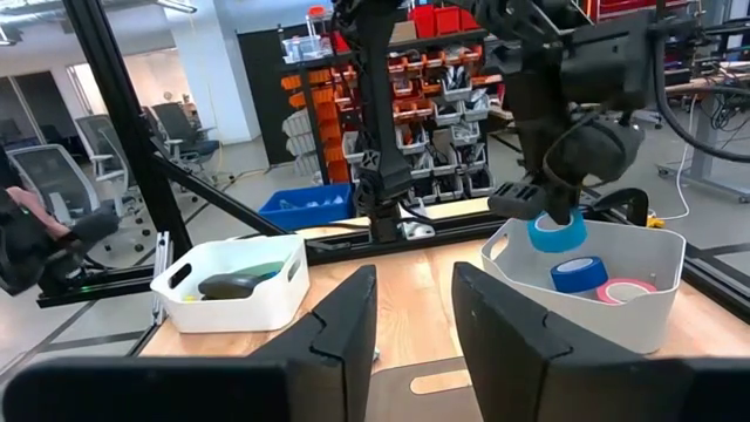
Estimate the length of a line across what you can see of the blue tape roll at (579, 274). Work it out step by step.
True size: about 6.2 cm
Edge pixels: (553, 281), (605, 268)
Size in pixels = sqrt((605 - 553)^2 + (281 - 268)^2) = 54 px
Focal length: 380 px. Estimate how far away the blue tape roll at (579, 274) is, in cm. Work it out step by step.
Depth = focal length * true size / size in pixels = 380 * 6.2 / 54 = 43.6 cm
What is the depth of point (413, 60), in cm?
211.5
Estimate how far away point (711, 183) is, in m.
2.446
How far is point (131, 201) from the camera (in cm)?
346.1
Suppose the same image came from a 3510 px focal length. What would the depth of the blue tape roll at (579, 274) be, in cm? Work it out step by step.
Depth = focal length * true size / size in pixels = 3510 * 6.2 / 54 = 403.0 cm
